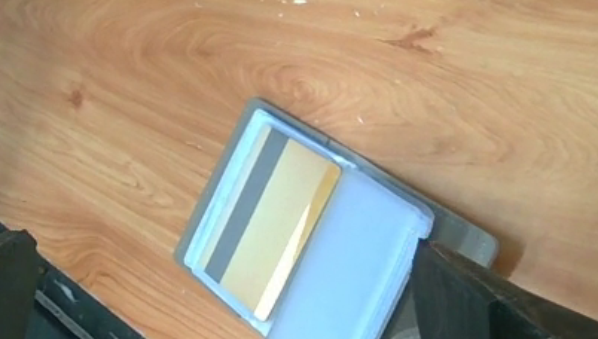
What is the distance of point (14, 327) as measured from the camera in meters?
0.13

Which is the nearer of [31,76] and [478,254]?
[478,254]

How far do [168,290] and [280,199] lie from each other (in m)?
0.10

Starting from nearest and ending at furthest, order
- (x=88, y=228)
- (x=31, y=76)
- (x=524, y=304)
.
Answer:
(x=524, y=304)
(x=88, y=228)
(x=31, y=76)

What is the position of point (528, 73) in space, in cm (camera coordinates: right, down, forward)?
(9.2, -3.9, 26.7)

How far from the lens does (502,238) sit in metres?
0.26

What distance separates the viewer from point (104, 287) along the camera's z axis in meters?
0.40

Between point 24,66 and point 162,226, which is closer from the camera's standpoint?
point 162,226

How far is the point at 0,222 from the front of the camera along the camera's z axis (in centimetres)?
48.9

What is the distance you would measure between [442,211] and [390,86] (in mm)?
70

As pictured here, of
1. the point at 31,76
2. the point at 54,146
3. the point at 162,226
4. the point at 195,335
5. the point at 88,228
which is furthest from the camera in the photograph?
the point at 31,76

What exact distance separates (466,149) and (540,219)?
42 millimetres

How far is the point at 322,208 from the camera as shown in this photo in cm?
30.1

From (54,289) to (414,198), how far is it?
293mm

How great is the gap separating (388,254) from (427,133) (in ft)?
0.21

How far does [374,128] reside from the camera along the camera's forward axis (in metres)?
0.30

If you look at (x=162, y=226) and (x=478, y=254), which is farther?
(x=162, y=226)

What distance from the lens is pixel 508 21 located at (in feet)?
0.90

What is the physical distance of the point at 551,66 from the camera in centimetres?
26.2

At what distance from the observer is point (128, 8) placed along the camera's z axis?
1.414 feet

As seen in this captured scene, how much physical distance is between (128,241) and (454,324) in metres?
0.31

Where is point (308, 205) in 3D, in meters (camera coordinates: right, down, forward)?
(0.004, 0.017, 0.307)

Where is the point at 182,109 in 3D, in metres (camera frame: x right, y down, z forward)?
(-0.071, -0.036, 0.383)
